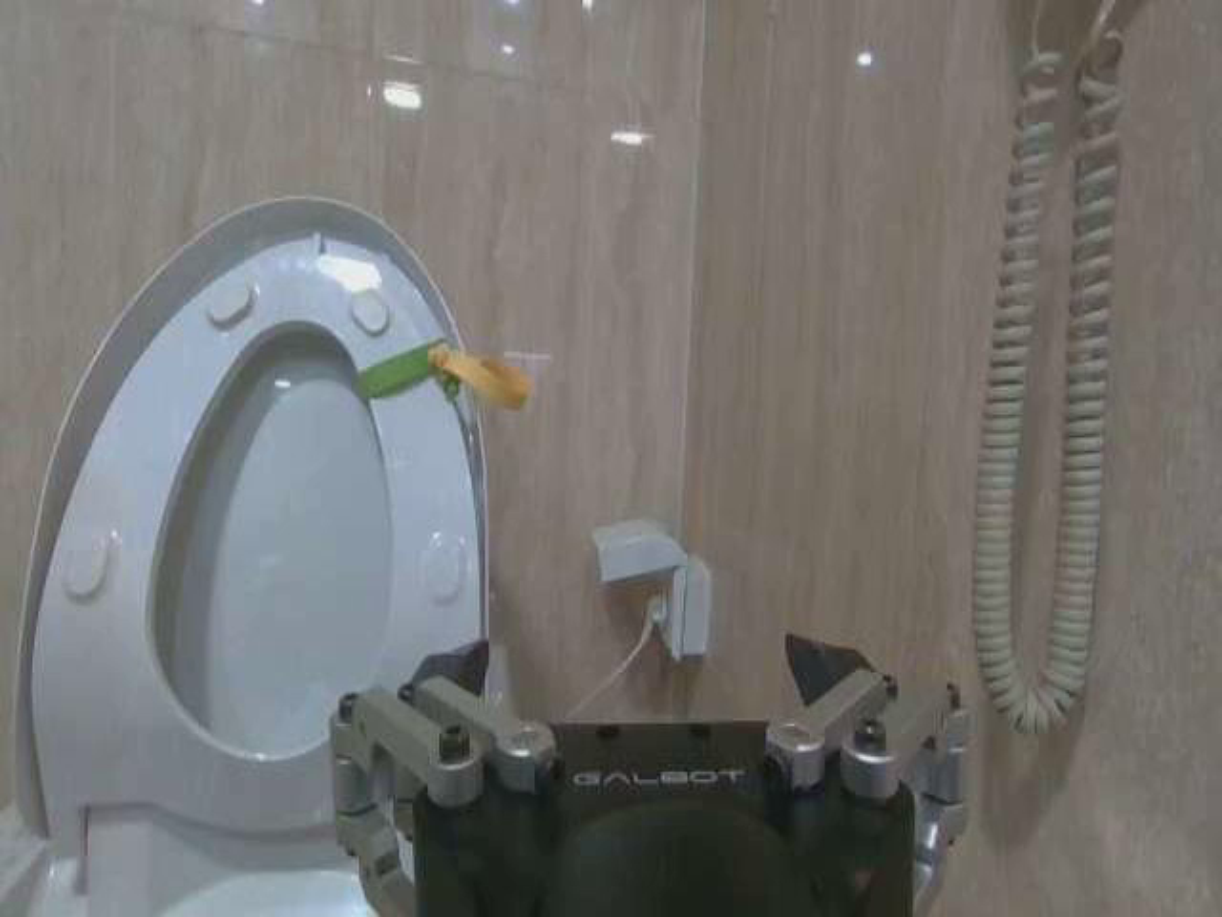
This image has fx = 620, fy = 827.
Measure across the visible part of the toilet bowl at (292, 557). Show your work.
Actual size ≈ 38.1 cm
Edge pixels: (31, 557), (484, 557)
Apparent size = 484 − 31 = 453 px
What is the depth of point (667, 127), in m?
0.954
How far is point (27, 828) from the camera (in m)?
0.513
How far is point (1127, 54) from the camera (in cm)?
30.1
